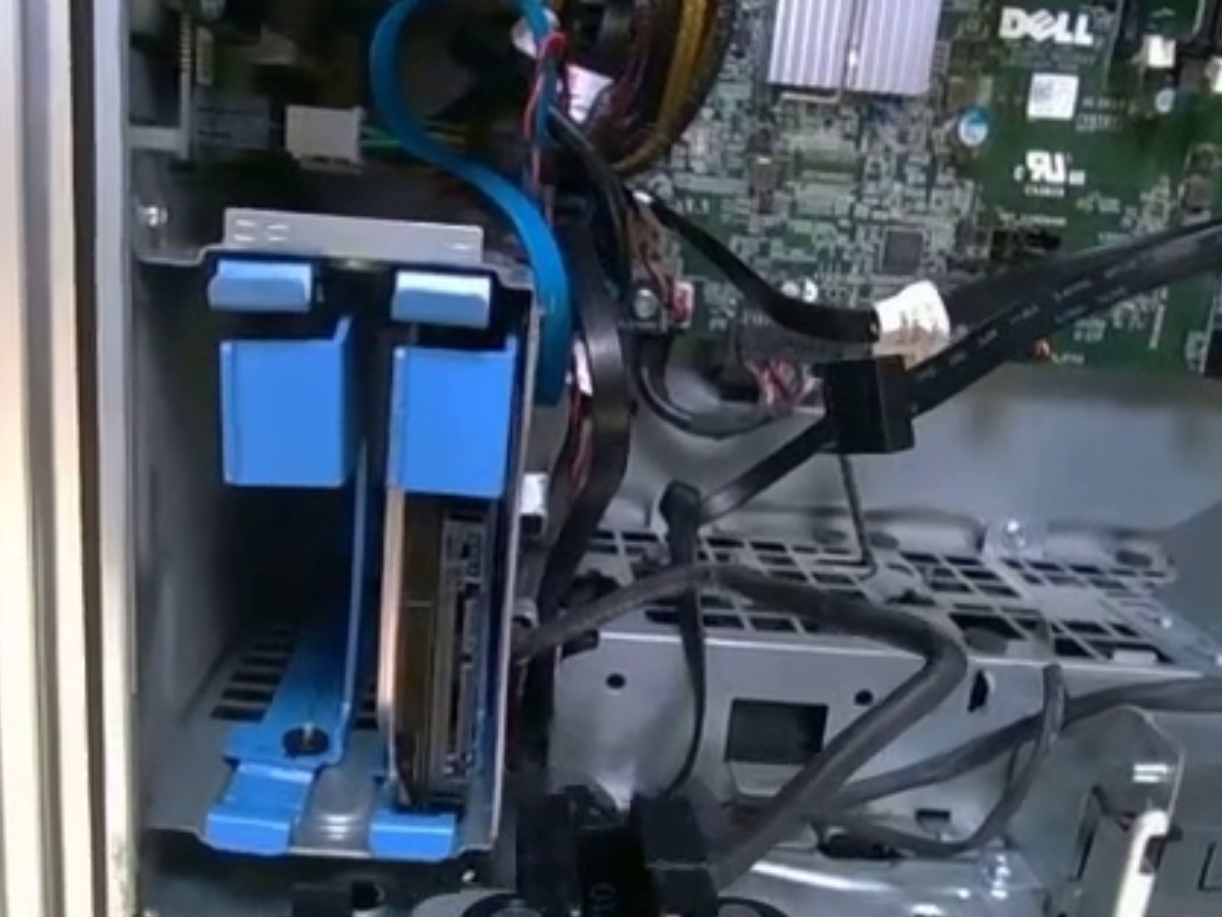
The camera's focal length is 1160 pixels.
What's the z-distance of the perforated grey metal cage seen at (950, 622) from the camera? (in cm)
29.7 centimeters.
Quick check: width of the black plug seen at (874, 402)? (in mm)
12 millimeters.
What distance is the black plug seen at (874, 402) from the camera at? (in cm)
16.3 centimeters.
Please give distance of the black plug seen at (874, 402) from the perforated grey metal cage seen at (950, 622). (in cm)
15.5 centimeters.
